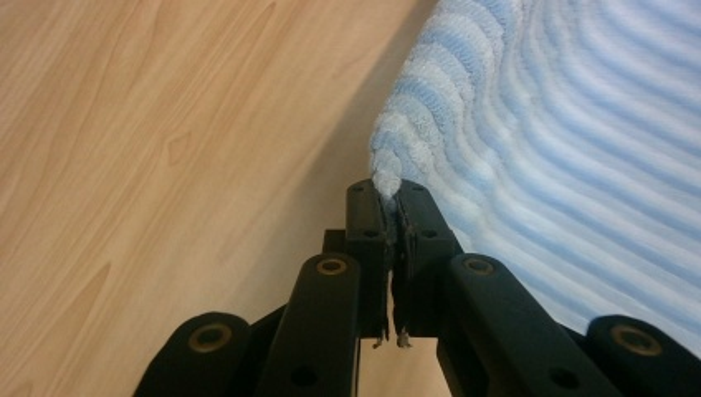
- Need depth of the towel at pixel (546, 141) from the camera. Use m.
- 0.181 m
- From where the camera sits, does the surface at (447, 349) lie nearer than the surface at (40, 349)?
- yes
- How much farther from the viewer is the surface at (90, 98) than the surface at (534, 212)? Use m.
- 0.042 m
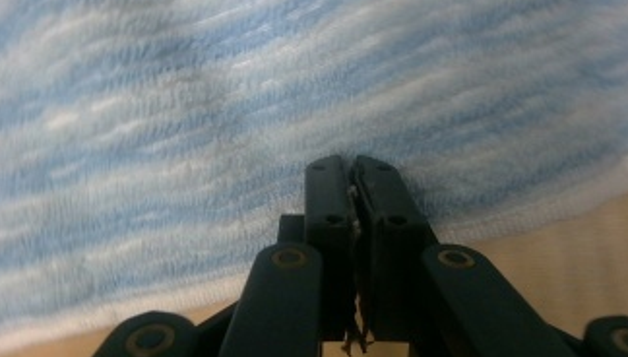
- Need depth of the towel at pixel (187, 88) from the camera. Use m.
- 0.109 m
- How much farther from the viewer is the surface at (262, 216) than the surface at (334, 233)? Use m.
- 0.038 m
